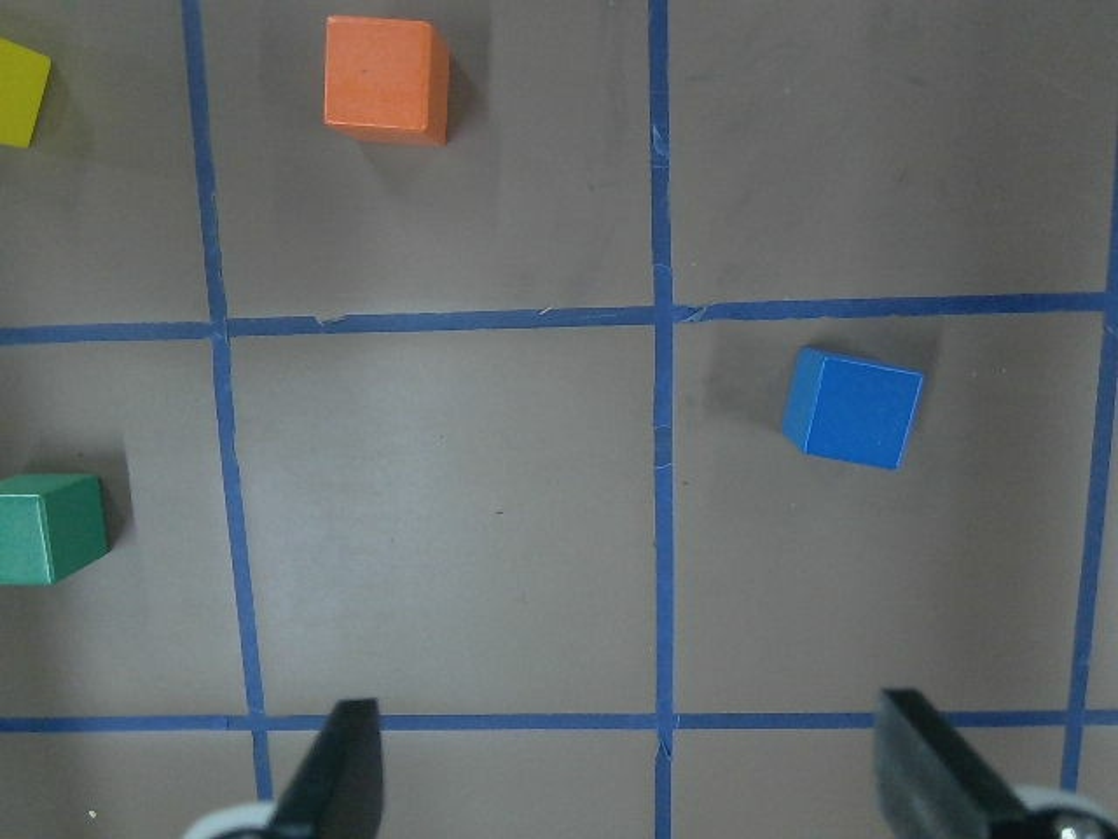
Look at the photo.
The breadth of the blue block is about 2.5 inches.
